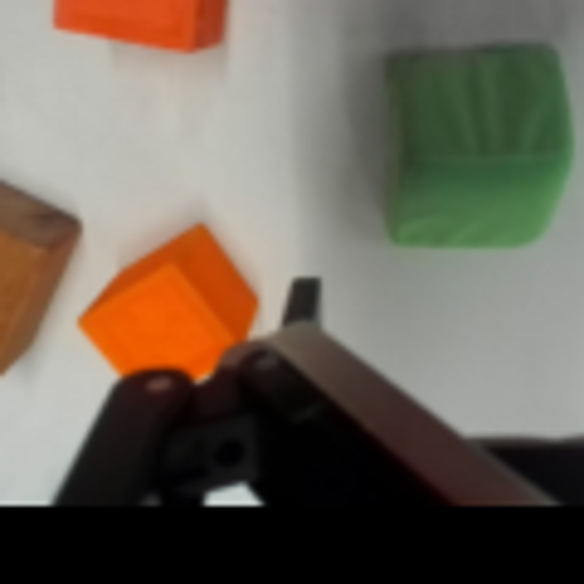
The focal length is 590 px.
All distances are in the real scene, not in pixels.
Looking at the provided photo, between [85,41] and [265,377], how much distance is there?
242 mm

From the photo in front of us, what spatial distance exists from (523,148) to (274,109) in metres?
0.122

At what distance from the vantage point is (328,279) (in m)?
0.323

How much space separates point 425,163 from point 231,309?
0.395 feet

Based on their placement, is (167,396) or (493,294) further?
(493,294)

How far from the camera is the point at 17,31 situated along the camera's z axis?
28.5cm

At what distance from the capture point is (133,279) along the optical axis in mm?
286

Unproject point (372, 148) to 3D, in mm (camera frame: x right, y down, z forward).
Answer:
(40, -73, 289)

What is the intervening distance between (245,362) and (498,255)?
0.761ft

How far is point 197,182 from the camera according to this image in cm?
30.8

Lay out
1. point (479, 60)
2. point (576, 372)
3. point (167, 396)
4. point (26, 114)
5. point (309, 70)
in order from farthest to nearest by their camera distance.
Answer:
point (576, 372) → point (26, 114) → point (309, 70) → point (479, 60) → point (167, 396)

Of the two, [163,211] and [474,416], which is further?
[474,416]

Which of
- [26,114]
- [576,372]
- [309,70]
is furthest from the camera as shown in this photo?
[576,372]

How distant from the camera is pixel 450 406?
1.148ft

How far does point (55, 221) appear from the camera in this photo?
0.314 m

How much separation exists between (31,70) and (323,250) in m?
0.170

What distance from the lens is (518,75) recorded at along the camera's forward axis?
9.44 inches

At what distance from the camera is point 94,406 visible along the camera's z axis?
37.6 centimetres

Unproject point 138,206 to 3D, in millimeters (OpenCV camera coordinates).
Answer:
(-80, -45, 317)

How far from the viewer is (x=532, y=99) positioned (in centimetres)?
23.6

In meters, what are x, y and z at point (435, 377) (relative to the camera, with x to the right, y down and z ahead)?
(0.083, 0.049, 0.343)

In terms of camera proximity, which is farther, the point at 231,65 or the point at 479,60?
the point at 231,65

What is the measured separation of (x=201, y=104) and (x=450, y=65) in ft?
0.403
